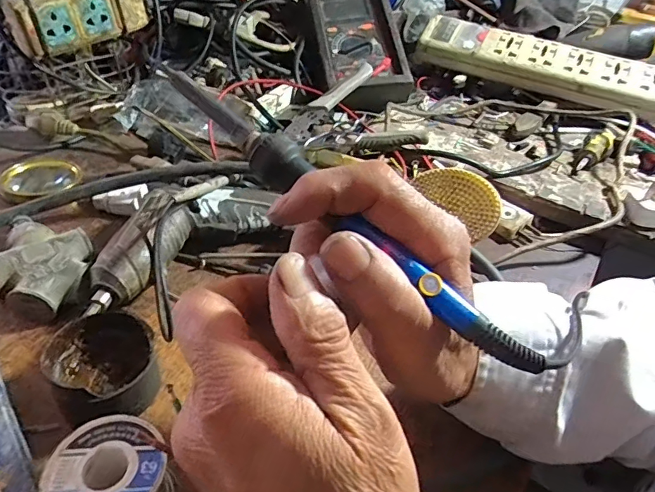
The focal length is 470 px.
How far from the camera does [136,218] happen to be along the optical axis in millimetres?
357

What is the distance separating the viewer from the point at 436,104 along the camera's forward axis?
642mm

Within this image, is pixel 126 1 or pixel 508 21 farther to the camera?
pixel 508 21

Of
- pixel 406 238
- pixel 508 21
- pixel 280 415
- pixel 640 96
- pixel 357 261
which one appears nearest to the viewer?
pixel 280 415

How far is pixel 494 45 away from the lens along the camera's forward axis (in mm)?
650

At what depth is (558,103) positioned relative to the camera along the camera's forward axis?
2.050ft

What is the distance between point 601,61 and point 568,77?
0.155ft

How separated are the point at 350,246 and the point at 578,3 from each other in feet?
3.033

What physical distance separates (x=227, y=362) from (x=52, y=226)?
33.1 cm

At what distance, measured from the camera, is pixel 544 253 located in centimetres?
46.2

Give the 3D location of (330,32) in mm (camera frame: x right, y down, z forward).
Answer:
(5, -289, 627)

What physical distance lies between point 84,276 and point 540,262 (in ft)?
1.310

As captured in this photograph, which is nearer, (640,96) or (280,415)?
(280,415)

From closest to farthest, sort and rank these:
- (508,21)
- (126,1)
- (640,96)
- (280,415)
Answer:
(280,415), (126,1), (640,96), (508,21)

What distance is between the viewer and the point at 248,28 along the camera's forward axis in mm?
615

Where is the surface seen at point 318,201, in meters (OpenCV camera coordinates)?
(-0.004, -0.017, 0.179)

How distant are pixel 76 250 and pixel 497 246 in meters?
0.378

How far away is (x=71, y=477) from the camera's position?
209 mm

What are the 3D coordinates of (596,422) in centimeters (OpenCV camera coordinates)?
(14.7, 9.6, 25.3)

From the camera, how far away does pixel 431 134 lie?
56.9 cm

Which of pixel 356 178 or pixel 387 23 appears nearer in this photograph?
pixel 356 178

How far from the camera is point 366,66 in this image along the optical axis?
572 mm

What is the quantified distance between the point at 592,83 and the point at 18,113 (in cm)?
70.2
